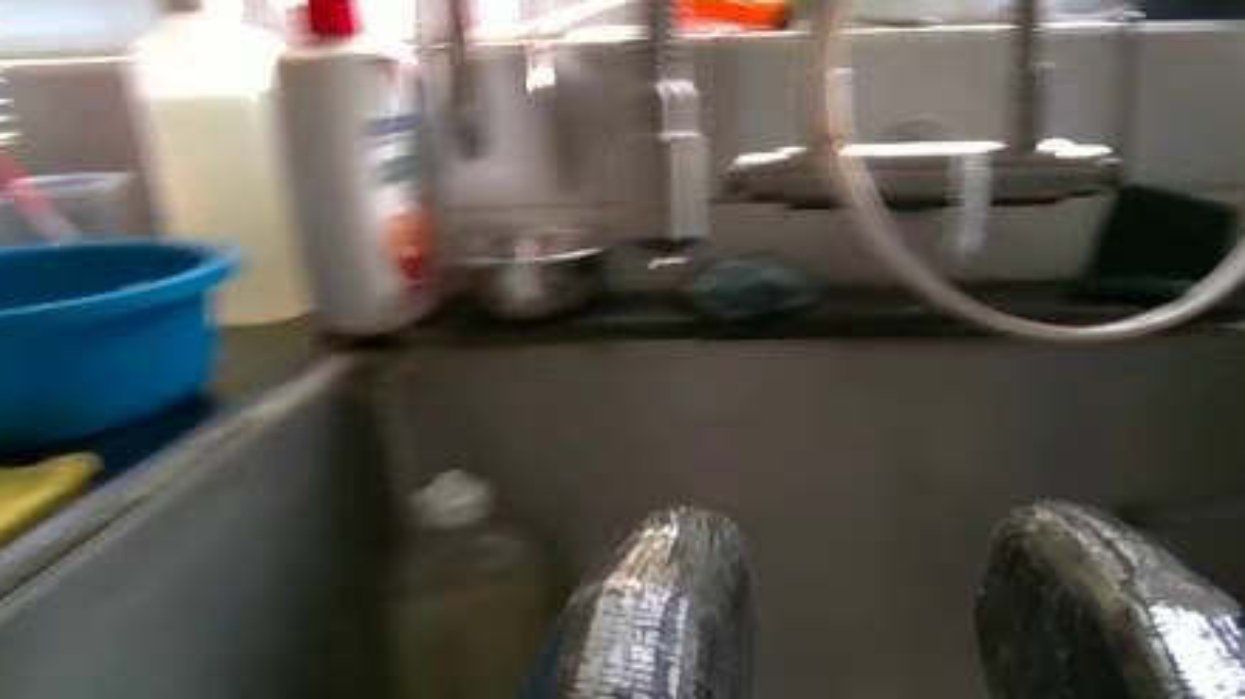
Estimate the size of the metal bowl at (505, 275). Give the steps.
Real size: about 7.4 cm
Edge pixels: (454, 275), (601, 275)
Apparent size = 601 - 454 = 147 px
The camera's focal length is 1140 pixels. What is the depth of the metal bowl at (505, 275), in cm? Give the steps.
Depth = focal length * real size / apparent size = 1140 * 7.4 / 147 = 57.4 cm
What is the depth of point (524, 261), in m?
0.57
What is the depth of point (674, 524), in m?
0.09
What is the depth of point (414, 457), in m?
0.58
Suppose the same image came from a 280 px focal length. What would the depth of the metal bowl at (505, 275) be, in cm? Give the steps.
Depth = focal length * real size / apparent size = 280 * 7.4 / 147 = 14.1 cm
